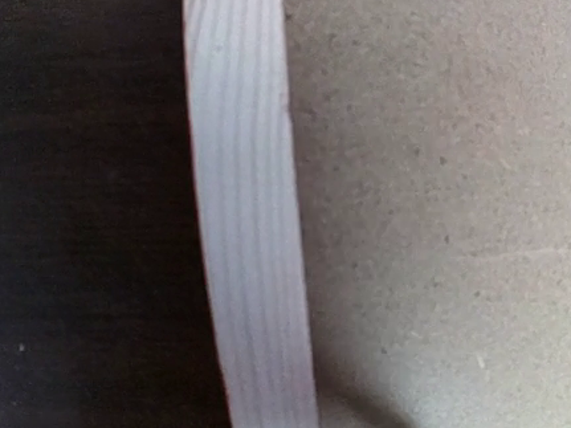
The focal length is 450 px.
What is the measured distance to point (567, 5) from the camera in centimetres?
9.5

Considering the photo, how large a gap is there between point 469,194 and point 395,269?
0.024 m

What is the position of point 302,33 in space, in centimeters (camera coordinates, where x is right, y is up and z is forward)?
(0.3, 3.6, 8.4)

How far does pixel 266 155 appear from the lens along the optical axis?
7.2 cm

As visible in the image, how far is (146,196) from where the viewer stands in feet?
0.272

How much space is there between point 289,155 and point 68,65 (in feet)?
0.155

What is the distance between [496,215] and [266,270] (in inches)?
2.24

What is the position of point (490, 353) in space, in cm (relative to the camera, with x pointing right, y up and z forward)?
(5.2, -3.5, 10.0)

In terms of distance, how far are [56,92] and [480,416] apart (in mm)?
126

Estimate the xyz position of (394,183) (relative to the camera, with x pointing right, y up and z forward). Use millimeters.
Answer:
(22, 6, 90)

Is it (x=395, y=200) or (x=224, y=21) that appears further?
(x=395, y=200)

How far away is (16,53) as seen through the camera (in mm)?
74

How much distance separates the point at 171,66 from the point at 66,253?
0.041 metres

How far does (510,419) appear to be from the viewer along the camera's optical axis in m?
0.104

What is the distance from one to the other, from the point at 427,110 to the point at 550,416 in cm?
9.8

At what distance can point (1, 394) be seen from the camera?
7.8 centimetres

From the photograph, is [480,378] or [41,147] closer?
[41,147]

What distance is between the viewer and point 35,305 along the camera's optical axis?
79 mm

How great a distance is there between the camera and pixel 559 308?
0.338 feet

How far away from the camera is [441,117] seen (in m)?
0.091
